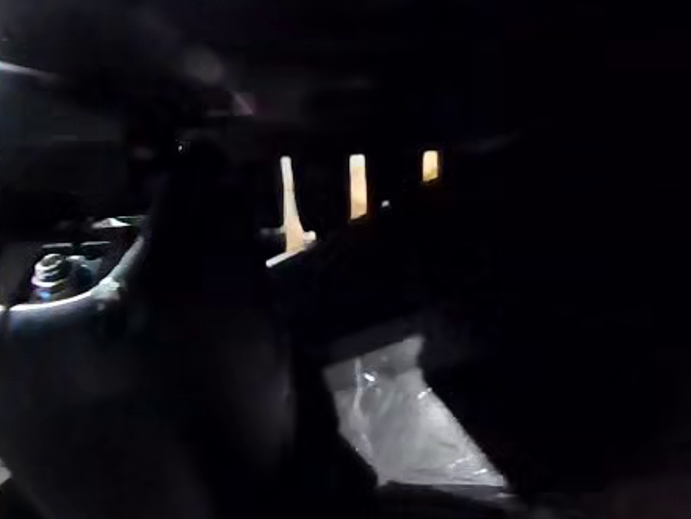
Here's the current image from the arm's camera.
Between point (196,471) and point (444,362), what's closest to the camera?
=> point (196,471)
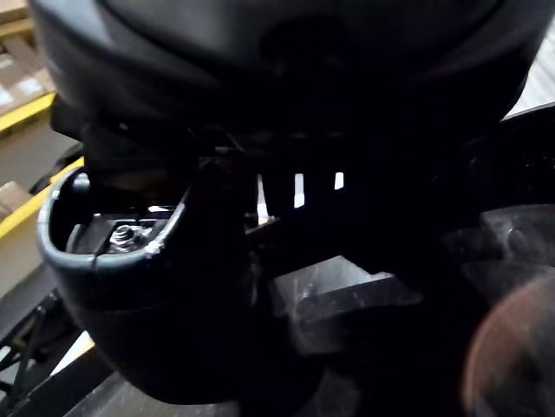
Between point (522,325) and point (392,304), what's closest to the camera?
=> point (522,325)
